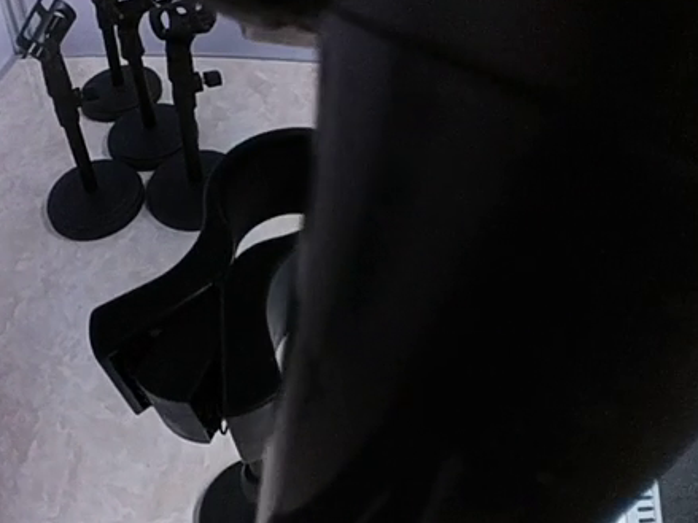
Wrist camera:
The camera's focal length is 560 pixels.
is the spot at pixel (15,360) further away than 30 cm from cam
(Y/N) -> Y
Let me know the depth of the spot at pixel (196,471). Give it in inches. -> Close to 16.4 in.
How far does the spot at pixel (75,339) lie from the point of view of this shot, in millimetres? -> Around 475 mm.
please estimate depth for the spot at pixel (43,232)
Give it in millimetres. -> Roughly 546 mm.
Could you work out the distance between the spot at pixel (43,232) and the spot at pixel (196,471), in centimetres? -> About 31.7 cm.
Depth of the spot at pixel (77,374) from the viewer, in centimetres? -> The depth is 45.3 cm.
